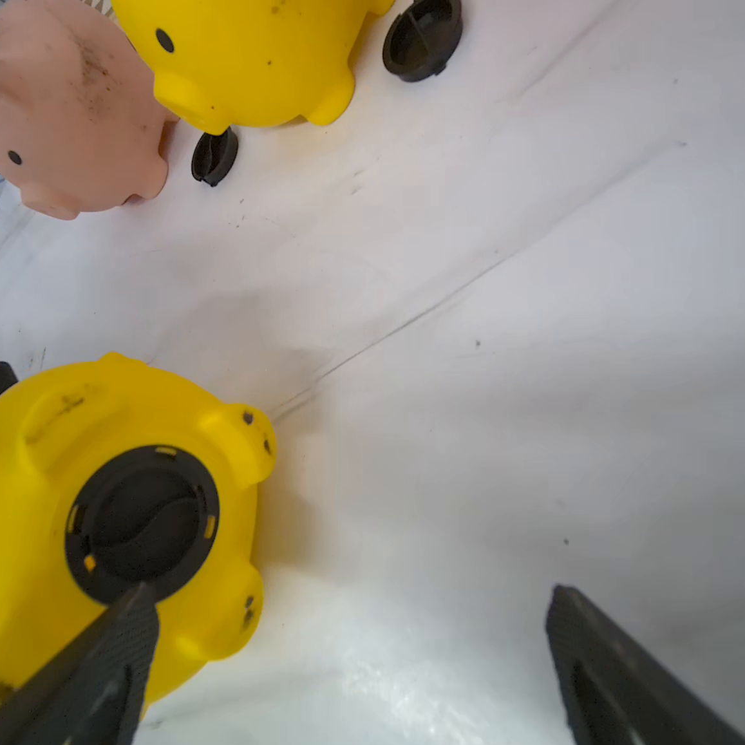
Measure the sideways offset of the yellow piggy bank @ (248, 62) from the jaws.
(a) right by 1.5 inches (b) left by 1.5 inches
b
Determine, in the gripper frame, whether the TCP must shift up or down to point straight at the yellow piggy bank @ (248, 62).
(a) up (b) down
a
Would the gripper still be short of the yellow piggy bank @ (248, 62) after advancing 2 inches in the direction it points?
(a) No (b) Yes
b
